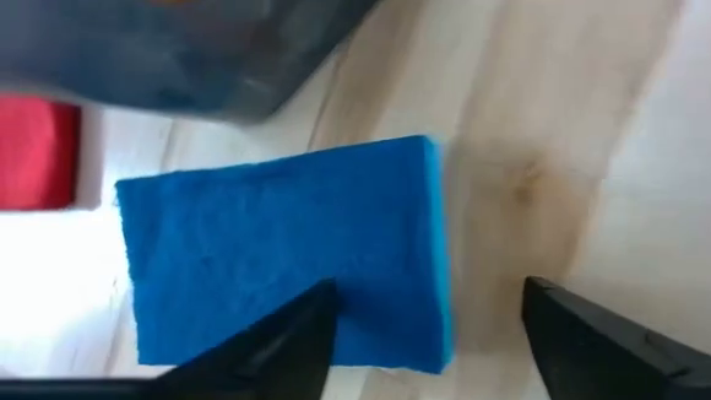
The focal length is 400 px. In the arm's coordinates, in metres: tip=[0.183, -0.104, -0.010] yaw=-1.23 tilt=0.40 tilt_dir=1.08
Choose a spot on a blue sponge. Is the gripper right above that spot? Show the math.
Blue sponge: at (288, 250)
Where the gripper would land: (432, 294)
Error right in the picture ≈ -0.041 m
Error up in the picture ≈ 0.011 m
Picture right, in the arm's axes = (cos(yaw), sin(yaw)) = (cos(-1.23), sin(-1.23)) = (0.334, -0.942)
Picture up, in the arm's axes = (-sin(yaw), cos(yaw)) = (0.942, 0.334)
Move = error right × picture right + error up × picture up = -0.041 × (0.334, -0.942) + 0.011 × (0.942, 0.334) = (-0.003, 0.042) m
Goal = tip + move = (0.183, -0.104) + (-0.003, 0.042) = (0.180, -0.062) m
Length of the move = √((-0.003)² + 0.042²) = 0.042 m
Lined up (within 0.02 m)? 0.042 ≥ 0.02, so no
